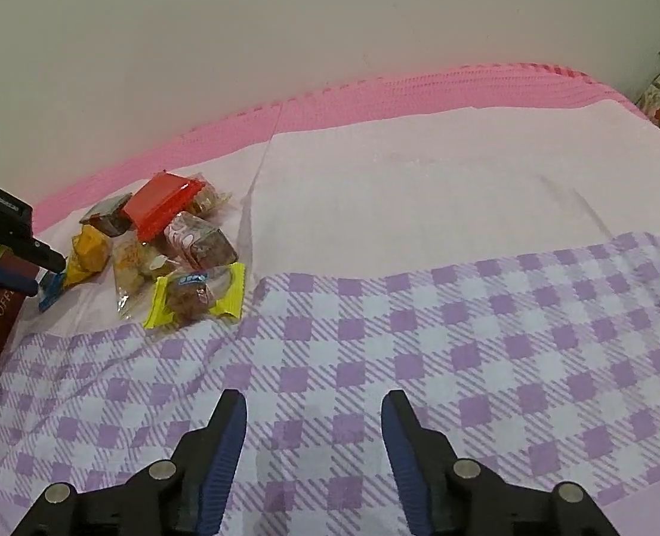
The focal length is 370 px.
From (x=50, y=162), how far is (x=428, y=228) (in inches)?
25.57

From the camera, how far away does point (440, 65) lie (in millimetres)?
483

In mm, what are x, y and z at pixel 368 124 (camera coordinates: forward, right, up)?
(370, 42, 153)

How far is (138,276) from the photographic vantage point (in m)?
0.23

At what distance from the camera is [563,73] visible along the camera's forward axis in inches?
17.33

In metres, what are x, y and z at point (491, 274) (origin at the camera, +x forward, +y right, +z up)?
(0.187, 0.088, -0.002)

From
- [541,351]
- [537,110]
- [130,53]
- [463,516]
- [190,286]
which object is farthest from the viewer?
[130,53]

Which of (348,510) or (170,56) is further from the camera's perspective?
(170,56)

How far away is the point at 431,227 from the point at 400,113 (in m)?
0.22

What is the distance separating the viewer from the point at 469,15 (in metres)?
0.43

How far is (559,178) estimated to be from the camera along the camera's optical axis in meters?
0.24

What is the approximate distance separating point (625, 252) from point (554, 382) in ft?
0.38

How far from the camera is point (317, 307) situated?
191 millimetres

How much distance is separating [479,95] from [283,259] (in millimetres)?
342

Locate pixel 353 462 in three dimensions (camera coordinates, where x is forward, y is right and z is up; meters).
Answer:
(0.129, 0.010, -0.076)

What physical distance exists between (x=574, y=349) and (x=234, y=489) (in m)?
0.17

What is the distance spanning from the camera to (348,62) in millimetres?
478

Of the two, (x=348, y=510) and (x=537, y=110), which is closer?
(x=348, y=510)

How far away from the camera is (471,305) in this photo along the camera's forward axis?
17.5cm

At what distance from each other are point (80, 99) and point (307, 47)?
0.37 metres

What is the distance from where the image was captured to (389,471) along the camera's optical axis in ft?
0.41

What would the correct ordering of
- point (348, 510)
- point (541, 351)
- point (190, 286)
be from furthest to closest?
1. point (190, 286)
2. point (541, 351)
3. point (348, 510)

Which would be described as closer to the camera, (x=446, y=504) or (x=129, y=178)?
(x=446, y=504)
